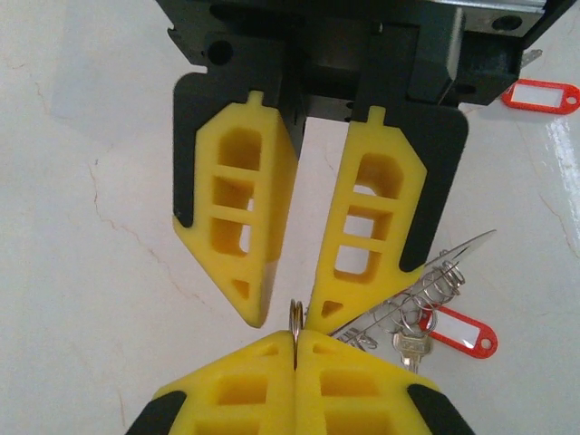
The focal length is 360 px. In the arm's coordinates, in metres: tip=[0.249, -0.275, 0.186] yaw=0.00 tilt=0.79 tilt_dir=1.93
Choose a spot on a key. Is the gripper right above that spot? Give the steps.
Key: pixel (410, 347)
Spot straight below the gripper: (380, 329)
Gap right in the picture: about 0.019 m
Gap up in the picture: about -0.012 m
Picture right, in the arm's axes = (cos(yaw), sin(yaw)) = (cos(0.00), sin(0.00)) = (1.000, 0.000)
Picture up, in the arm's axes = (-sin(yaw), cos(yaw)) = (0.000, 1.000)
Move = gap right * picture right + gap up * picture up = 0.019 * (1.000, 0.000) + (-0.012) * (0.000, 1.000) = (0.019, -0.012) m
Goal = tip + move = (0.249, -0.275) + (0.019, -0.012) = (0.268, -0.287) m
Length of the move = sqrt(0.019^2 + (-0.012)^2) = 0.022 m
Lined up (within 0.02 m)? 0.022 >= 0.02, so no
